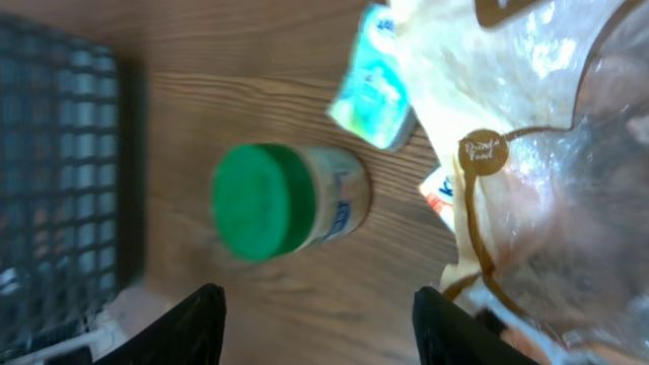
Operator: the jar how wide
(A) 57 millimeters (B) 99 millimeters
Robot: A
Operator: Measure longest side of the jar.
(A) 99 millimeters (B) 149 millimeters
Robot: A
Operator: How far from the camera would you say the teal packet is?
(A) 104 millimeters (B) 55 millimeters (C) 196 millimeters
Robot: C
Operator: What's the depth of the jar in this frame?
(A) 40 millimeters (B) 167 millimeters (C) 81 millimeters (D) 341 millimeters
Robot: B
